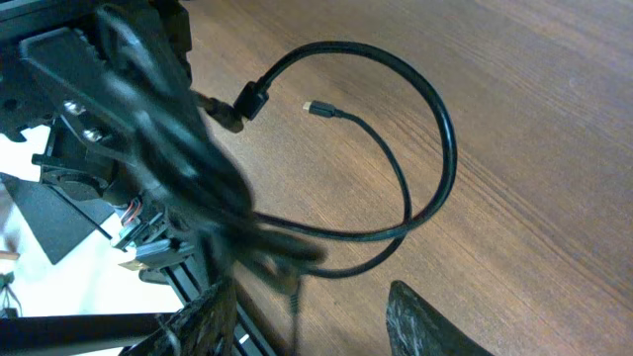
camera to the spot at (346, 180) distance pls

Close to 46.2 cm.

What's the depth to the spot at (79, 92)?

The spot at (79, 92) sits about 12.0 cm away.

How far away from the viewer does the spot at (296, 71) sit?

The spot at (296, 71) sits about 55.2 cm away.

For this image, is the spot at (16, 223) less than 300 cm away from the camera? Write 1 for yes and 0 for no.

1

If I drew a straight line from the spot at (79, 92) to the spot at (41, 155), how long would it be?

30.2 cm

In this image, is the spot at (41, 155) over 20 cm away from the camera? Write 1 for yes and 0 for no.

1

